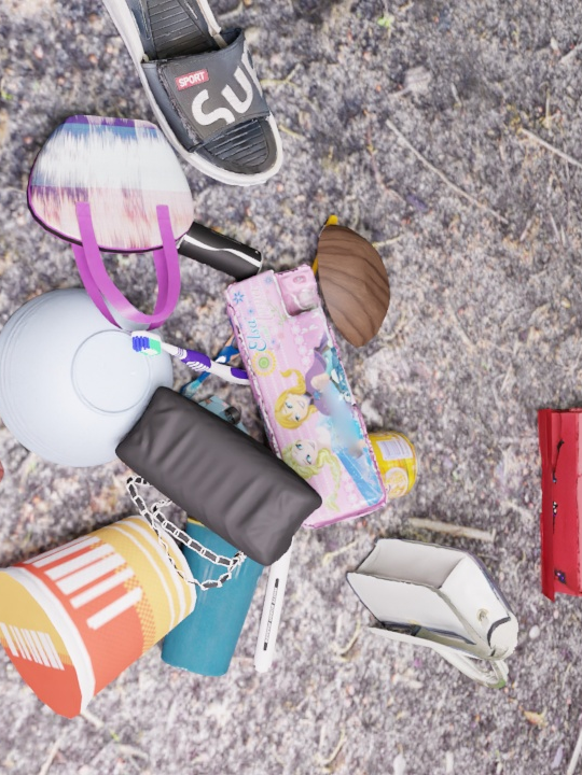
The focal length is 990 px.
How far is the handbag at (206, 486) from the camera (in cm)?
79.0
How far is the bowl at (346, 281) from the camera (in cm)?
93.2
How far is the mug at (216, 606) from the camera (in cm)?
84.9
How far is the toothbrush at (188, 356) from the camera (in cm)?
83.2
